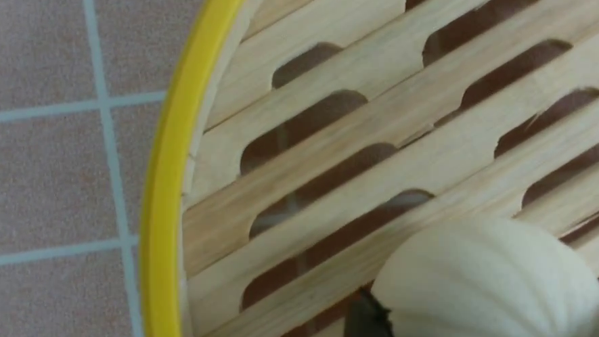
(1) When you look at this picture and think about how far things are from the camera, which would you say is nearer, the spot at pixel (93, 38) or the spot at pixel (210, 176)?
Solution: the spot at pixel (210, 176)
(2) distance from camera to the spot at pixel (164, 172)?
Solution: 108 millimeters
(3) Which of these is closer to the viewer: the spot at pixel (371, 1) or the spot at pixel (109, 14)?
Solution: the spot at pixel (371, 1)
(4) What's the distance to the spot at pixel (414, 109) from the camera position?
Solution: 141 millimeters
